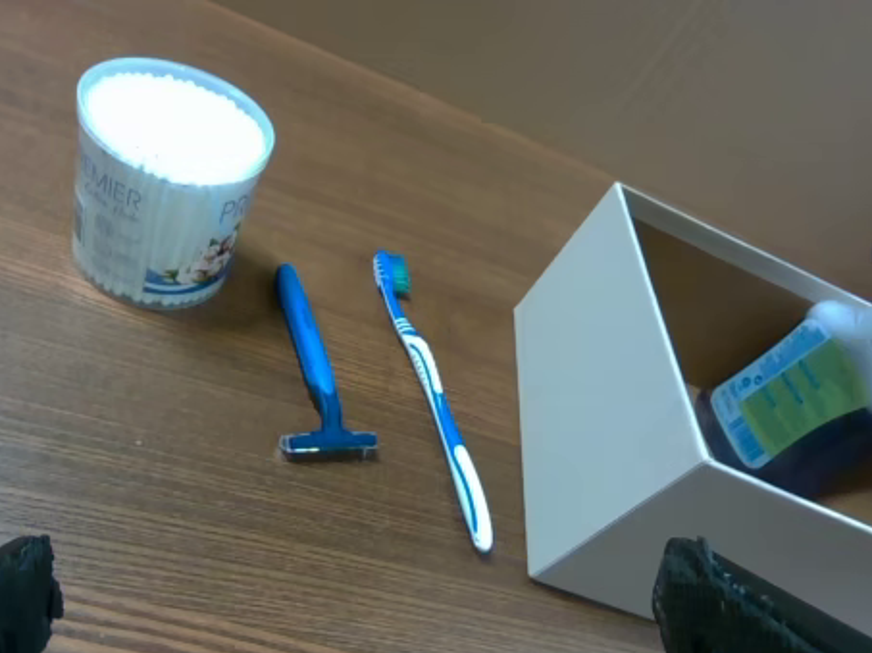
Question: For 'the gripper does not have the round white-lidded jar on its ___ side' to be inaccurate in the camera view, which word goes in the blank, right or left?
Answer: left

Question: To blur out the round white-lidded jar for privacy, which half of the image can stay sharp, right or left?
Answer: right

